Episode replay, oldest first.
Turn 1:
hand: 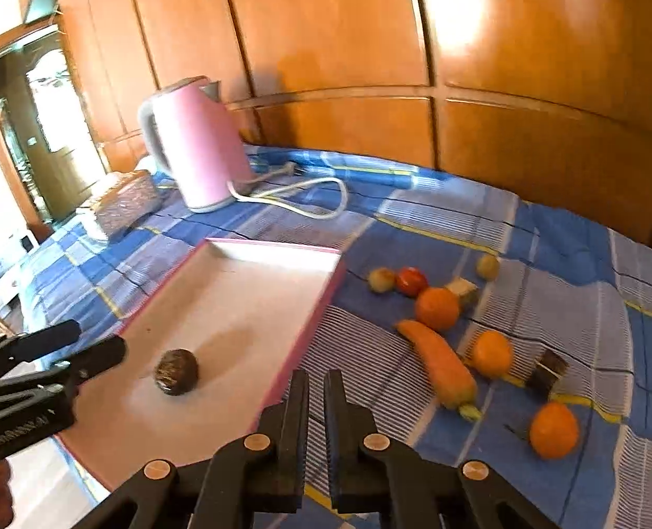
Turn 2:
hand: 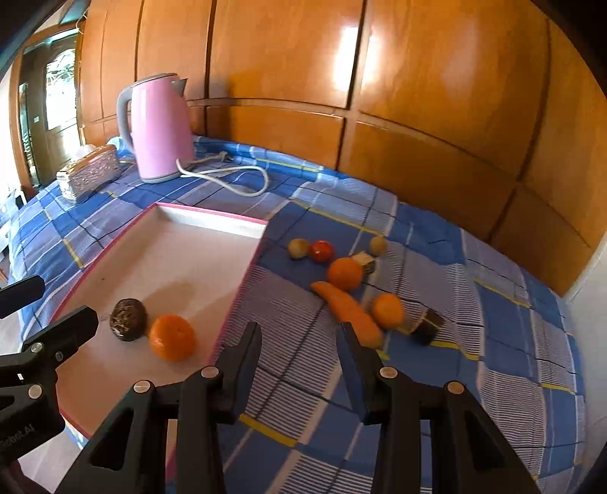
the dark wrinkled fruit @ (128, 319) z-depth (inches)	6.7
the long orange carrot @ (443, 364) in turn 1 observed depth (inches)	8.6
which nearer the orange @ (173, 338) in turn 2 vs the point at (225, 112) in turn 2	orange @ (173, 338) in turn 2
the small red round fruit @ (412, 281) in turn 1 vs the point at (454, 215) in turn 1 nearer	small red round fruit @ (412, 281) in turn 1
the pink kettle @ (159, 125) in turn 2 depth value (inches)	13.7
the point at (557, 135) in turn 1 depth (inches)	13.3
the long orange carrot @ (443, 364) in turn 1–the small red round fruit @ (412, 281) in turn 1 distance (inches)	4.1
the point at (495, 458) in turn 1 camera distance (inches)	6.7
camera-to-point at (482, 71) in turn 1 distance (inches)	13.9
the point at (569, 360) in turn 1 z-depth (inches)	8.4
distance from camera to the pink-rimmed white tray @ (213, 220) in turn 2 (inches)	11.9
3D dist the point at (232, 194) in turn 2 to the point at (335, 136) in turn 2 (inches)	9.7
